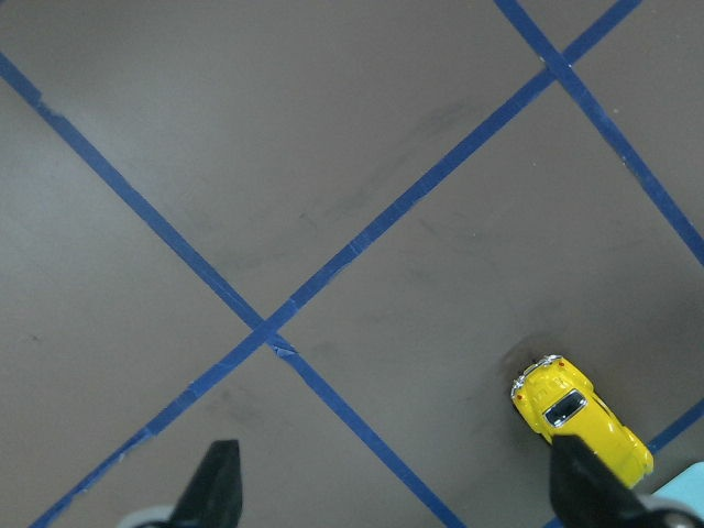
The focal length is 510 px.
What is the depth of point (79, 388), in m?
0.329
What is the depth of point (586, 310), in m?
0.328
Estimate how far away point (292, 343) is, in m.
0.327
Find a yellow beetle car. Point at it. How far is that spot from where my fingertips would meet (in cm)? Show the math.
Where the fingertips would meet: pixel (393, 451), depth ≈ 16.0 cm
Yellow beetle car: pixel (553, 396), depth ≈ 30.9 cm
Ahead = object depth − fingertip depth = 30.9 − 16.0 = 14.9 cm
Right of the fingertips ≈ 10.8 cm
Down from the fingertips ≈ 2.3 cm
Total distance = √(ahead² + right² + down²) = √(14.9² + 10.8² + 2.3²) = 18.5 cm
